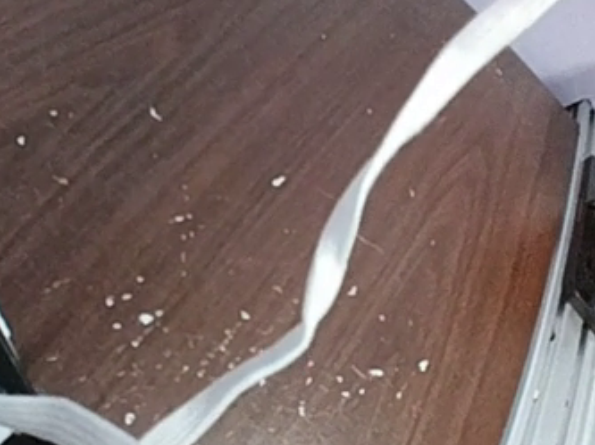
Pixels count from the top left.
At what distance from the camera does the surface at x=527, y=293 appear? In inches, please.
14.9
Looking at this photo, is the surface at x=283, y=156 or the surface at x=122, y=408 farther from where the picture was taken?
surface at x=283, y=156
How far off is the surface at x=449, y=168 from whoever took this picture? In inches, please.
15.4
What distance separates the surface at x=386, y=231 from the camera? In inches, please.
12.8
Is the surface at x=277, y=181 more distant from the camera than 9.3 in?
Yes
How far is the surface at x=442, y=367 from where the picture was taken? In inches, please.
11.9
